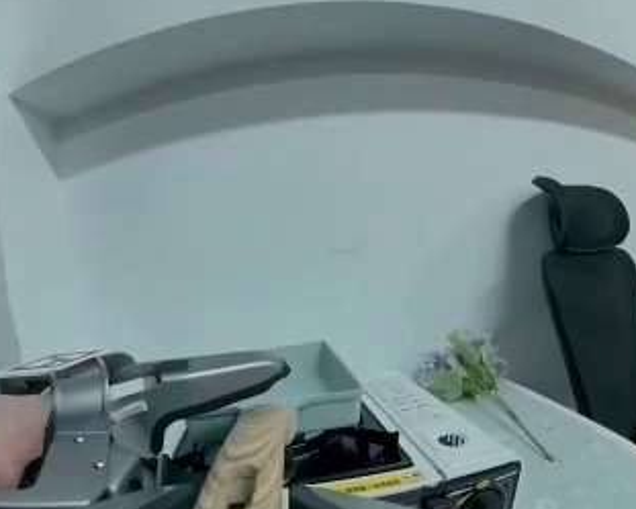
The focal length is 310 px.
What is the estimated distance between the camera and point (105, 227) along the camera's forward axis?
564 mm

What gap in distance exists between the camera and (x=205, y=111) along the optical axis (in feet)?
2.037

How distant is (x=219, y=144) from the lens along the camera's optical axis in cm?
61.7

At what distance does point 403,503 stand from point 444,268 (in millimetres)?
537

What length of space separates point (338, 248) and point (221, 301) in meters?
0.252

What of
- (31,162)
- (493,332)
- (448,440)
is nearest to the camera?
(448,440)

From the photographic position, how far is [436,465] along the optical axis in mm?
205

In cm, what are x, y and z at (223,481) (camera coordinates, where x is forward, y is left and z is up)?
(8.4, 3.0, -7.8)

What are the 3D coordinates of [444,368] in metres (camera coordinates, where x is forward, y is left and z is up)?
(0.522, -0.231, -0.189)

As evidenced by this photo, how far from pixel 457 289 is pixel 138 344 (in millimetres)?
681

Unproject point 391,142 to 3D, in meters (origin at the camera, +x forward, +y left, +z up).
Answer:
(0.667, -0.154, 0.233)

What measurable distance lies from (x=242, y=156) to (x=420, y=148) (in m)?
0.364

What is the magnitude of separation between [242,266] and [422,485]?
49.2 centimetres

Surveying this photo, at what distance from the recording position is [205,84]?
24.69 inches

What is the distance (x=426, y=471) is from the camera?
19.9cm

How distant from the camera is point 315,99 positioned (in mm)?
655

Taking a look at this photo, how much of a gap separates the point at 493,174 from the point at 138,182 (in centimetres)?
76.0

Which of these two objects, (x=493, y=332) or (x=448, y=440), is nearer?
(x=448, y=440)

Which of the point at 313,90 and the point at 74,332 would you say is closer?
the point at 74,332

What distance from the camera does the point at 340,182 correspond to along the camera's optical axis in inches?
25.26

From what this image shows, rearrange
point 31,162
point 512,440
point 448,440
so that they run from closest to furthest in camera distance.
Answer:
point 448,440 < point 512,440 < point 31,162

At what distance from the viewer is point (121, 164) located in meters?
0.584

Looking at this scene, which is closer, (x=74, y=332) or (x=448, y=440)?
(x=448, y=440)
